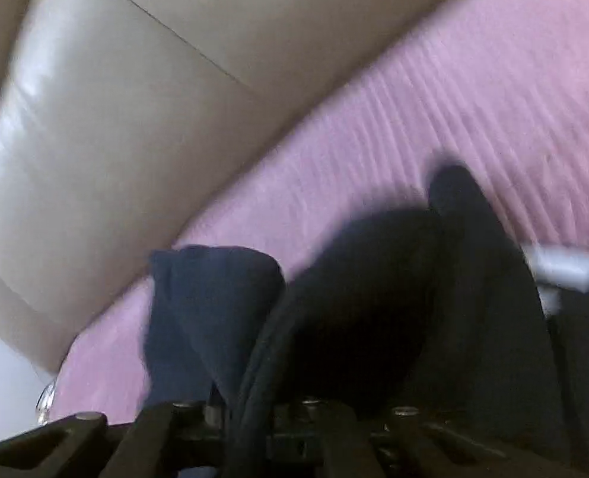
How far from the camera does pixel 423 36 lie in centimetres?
35.6

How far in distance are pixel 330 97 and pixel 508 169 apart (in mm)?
211

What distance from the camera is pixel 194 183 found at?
464 mm

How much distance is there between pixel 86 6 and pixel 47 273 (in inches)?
17.28

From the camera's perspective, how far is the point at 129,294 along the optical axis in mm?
635

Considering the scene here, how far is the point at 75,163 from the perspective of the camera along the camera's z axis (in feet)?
1.53

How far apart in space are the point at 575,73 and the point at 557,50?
2.9 cm

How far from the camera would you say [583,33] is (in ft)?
0.71

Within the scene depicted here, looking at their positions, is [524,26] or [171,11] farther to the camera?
[171,11]

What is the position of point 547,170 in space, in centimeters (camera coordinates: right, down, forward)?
(13.7, -3.9, 20.9)

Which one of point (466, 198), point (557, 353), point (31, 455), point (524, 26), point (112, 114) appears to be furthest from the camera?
point (112, 114)

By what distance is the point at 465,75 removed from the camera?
0.29 meters

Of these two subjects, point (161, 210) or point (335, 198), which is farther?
point (161, 210)

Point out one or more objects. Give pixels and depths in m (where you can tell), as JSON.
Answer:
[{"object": "navy garment", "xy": [392, 311]}, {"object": "pink cover", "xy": [535, 98], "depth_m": 0.234}]

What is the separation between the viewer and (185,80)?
1.241 feet

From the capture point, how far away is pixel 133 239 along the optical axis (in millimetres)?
538

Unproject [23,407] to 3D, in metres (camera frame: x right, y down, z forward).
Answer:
(-0.944, 0.587, 1.252)

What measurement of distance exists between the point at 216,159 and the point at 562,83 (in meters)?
0.33
